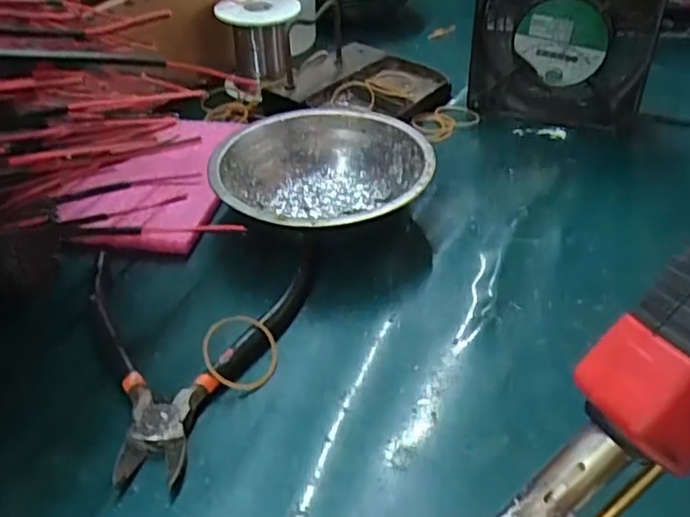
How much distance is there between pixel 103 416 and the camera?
279 millimetres

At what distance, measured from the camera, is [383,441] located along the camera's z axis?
0.882 feet

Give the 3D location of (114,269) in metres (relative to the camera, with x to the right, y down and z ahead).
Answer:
(-0.129, 0.006, 0.361)

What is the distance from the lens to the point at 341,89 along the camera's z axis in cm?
49.6

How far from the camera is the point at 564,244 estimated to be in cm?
36.9

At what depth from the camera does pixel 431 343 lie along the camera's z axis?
314mm

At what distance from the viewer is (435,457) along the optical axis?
263 millimetres

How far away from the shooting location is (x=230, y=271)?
1.183 ft

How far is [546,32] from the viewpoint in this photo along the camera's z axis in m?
0.440

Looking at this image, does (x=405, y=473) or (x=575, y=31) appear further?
(x=575, y=31)

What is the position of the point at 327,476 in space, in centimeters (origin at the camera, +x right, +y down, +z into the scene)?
(-0.7, 8.7, 25.7)

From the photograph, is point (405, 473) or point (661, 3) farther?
point (661, 3)

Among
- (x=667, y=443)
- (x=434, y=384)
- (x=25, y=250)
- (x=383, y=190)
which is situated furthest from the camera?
(x=383, y=190)

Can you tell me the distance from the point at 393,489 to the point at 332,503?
25 millimetres

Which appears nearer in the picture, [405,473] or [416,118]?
[405,473]

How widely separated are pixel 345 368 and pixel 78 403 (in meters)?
0.121

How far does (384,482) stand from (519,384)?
0.078 metres

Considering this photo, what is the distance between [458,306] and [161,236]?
170 millimetres

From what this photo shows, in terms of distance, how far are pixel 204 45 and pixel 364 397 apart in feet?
1.138

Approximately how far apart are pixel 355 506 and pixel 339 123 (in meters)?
0.255

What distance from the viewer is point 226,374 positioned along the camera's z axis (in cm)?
29.1

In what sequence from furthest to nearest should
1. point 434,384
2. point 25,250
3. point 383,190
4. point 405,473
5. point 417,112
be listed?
point 417,112
point 383,190
point 25,250
point 434,384
point 405,473

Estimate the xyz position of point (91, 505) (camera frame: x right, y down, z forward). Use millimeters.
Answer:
(-99, 96, 251)
